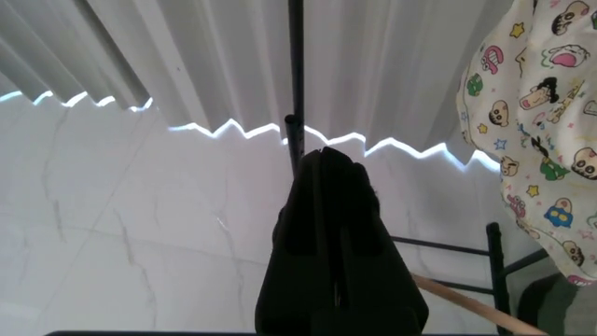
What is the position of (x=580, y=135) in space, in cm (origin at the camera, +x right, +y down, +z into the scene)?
(41.9, -4.9, 44.1)

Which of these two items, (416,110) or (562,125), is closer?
(562,125)

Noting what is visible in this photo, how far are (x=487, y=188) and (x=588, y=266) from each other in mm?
830

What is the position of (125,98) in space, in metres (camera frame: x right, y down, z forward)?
(-0.853, -0.353, 1.506)

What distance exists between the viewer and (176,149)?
4.651ft

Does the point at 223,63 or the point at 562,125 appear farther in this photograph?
the point at 223,63

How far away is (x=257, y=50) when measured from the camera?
3.974ft

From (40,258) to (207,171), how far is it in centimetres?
72.8

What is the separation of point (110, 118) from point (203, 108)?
482 millimetres

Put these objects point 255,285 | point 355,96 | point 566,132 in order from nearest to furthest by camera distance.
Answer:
point 566,132 < point 255,285 < point 355,96

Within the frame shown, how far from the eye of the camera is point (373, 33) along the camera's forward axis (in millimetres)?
1042

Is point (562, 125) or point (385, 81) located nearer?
point (562, 125)

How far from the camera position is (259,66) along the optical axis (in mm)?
1280

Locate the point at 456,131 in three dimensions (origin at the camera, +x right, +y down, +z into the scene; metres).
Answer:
(0.708, -0.167, 1.329)

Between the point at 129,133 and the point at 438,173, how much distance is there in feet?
4.77

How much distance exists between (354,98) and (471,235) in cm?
73.8

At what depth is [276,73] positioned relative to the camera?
128.2 centimetres

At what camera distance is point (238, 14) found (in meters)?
1.07

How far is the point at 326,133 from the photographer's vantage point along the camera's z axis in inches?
57.39

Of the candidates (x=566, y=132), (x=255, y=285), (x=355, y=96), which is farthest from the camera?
(x=355, y=96)

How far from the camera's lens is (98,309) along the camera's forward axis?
108.8 centimetres

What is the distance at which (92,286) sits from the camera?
1.13 meters

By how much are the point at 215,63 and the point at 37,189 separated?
0.97 metres
